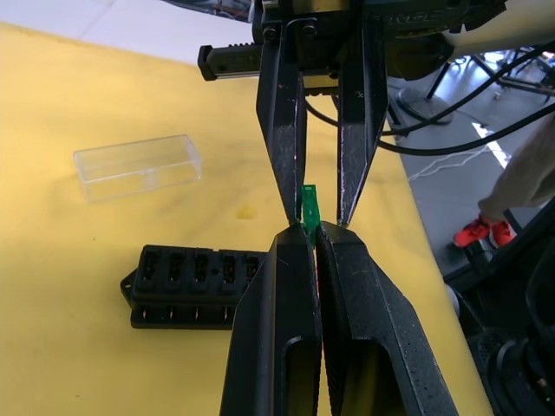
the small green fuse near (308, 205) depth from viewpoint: 3.9 inches
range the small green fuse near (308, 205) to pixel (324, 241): 0.9 inches
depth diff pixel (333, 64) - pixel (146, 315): -2.2 inches
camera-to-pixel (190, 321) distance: 7.6 inches
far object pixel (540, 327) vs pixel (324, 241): pixel (540, 327)
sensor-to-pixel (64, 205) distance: 9.5 inches
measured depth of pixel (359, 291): 2.6 inches
